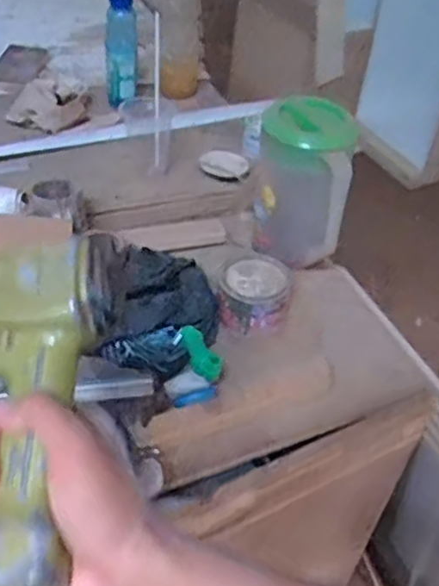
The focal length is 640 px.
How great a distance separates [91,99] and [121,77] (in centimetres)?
12.0

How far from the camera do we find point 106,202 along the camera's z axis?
1.163 meters

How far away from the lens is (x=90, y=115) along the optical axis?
127.5 centimetres

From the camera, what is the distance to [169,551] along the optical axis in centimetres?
32.8

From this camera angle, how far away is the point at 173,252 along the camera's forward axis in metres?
0.997

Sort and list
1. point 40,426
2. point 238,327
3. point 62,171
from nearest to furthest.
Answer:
point 40,426, point 238,327, point 62,171

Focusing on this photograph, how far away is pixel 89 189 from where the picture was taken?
3.761ft

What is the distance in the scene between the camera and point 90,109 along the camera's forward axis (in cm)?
128.8

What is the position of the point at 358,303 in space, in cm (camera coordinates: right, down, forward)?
(21.6, 1.7, 97.9)

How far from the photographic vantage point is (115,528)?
321 mm

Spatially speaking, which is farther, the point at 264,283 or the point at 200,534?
the point at 264,283

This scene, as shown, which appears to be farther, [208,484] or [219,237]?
[219,237]

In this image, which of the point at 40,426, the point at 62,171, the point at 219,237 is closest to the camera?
the point at 40,426

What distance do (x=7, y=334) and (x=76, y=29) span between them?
4.660ft

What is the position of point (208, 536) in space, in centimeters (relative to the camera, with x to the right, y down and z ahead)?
(-1.3, 29.1, 75.9)

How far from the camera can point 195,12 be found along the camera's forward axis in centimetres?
135.2

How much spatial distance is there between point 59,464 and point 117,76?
103.1 cm

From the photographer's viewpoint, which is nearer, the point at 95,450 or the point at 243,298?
the point at 95,450

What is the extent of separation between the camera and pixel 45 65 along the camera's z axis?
1420 mm

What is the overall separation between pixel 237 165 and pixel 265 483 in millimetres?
595

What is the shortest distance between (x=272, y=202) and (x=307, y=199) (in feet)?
0.237

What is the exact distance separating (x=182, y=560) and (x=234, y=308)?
0.529 metres

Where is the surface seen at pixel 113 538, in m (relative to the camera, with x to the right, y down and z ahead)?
(-0.053, 0.123, 0.320)
